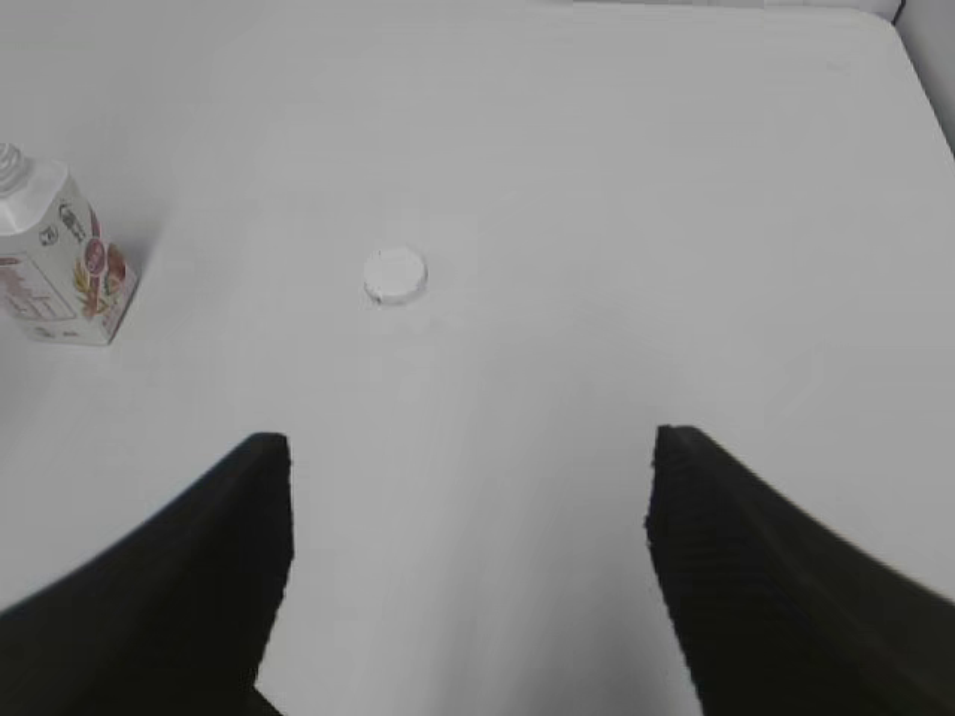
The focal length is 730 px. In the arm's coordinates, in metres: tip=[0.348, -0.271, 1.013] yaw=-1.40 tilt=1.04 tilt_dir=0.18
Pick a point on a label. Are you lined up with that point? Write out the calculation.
Label: pixel (32, 299)
Where the gripper would land, going straight down: (473, 708)
Offset right in the image ≈ -0.224 m
Offset up in the image ≈ 0.188 m
Image right, in the arm's axes = (cos(yaw), sin(yaw)) = (cos(-1.40), sin(-1.40)) = (0.170, -0.985)
Image up, in the arm's axes = (-sin(yaw), cos(yaw)) = (0.985, 0.170)
Move = offset right × image right + offset up × image up = -0.224 × (0.170, -0.985) + 0.188 × (0.985, 0.170) = (0.147, 0.253) m
Target = tip + move = (0.348, -0.271) + (0.147, 0.253) = (0.495, -0.018) m
Distance to move = √(0.147² + 0.253²) = 0.293 m
Lined up (within 0.02 m)? 0.293 ≥ 0.02, so no
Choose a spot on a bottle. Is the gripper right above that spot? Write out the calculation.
Bottle: pixel (67, 282)
Where the gripper would land, going straight down: (473, 708)
Offset right in the image ≈ -0.203 m
Offset up in the image ≈ 0.191 m
Image right, in the arm's axes = (cos(yaw), sin(yaw)) = (cos(-1.40), sin(-1.40)) = (0.170, -0.985)
Image up, in the arm's axes = (-sin(yaw), cos(yaw)) = (0.985, 0.170)
Move = offset right × image right + offset up × image up = -0.203 × (0.170, -0.985) + 0.191 × (0.985, 0.170) = (0.154, 0.232) m
Target = tip + move = (0.348, -0.271) + (0.154, 0.232) = (0.502, -0.039) m
Distance to move = √(0.154² + 0.232²) = 0.278 m
Lined up (within 0.02 m)? 0.278 ≥ 0.02, so no
